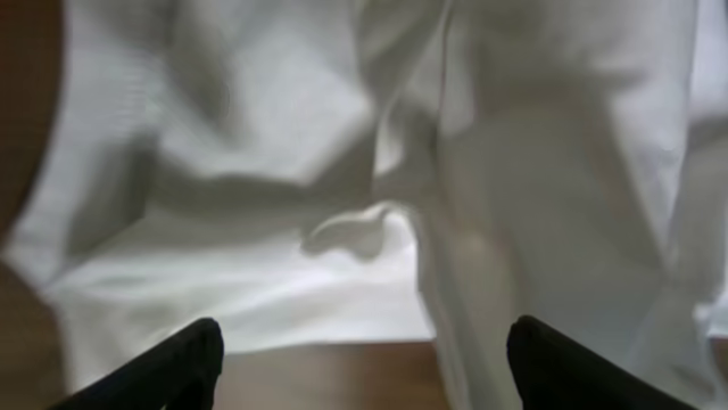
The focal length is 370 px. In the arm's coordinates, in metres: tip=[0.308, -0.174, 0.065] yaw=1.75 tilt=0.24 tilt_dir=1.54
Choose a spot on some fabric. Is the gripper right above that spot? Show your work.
Fabric: pixel (320, 153)
Spot straight below the gripper: (327, 215)
Error right in the picture ≈ -0.002 m
Error up in the picture ≈ 0.024 m
Picture right, in the arm's axes = (cos(yaw), sin(yaw)) = (cos(1.75), sin(1.75)) = (-0.178, 0.984)
Picture up, in the arm's axes = (-sin(yaw), cos(yaw)) = (-0.984, -0.178)
Move = error right × picture right + error up × picture up = -0.002 × (-0.178, 0.984) + 0.024 × (-0.984, -0.178) = (-0.023, -0.006) m
Goal = tip + move = (0.308, -0.174) + (-0.023, -0.006) = (0.285, -0.180) m
Distance to move = √((-0.023)² + (-0.006)²) = 0.024 m
Lined up (within 0.02 m)? 0.024 ≥ 0.02, so no
